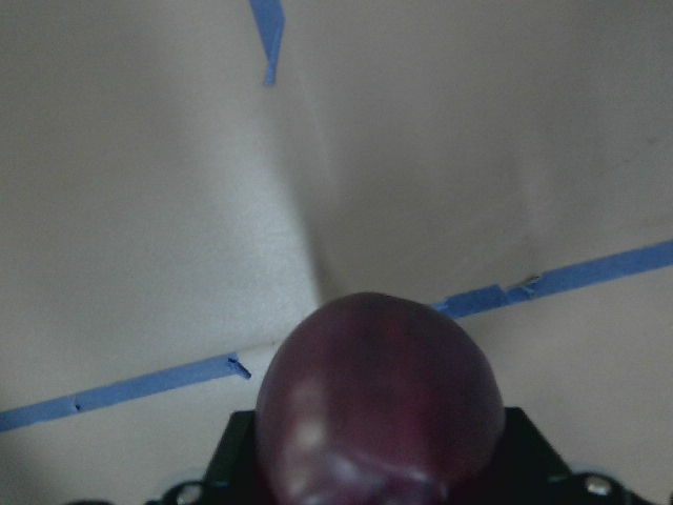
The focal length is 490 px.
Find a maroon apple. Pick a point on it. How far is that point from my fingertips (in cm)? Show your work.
Where the fingertips would meet: pixel (374, 428), depth ≈ 16.0 cm
Maroon apple: pixel (380, 402), depth ≈ 12.2 cm
Ahead = object depth − fingertip depth = 12.2 − 16.0 = -3.8 cm
Right of the fingertips ≈ -0.1 cm
Down from the fingertips ≈ -2.0 cm
Straight-line distance = √(ahead² + right² + down²) = √((-3.8)² + (-0.1)² + (-2.0)²) = 4.3 cm
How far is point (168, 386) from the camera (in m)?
0.213
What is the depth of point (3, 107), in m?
0.180
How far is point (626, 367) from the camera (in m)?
0.194
